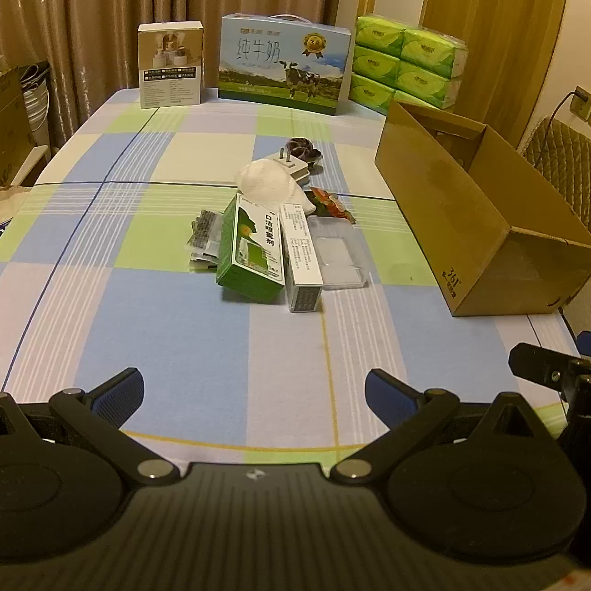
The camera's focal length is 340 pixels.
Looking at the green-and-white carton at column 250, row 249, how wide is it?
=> about 61 mm
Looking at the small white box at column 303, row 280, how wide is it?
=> about 30 mm
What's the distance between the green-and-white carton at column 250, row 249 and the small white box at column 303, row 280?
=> about 57 mm
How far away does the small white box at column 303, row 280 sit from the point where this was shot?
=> about 295 mm
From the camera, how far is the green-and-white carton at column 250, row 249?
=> about 309 mm
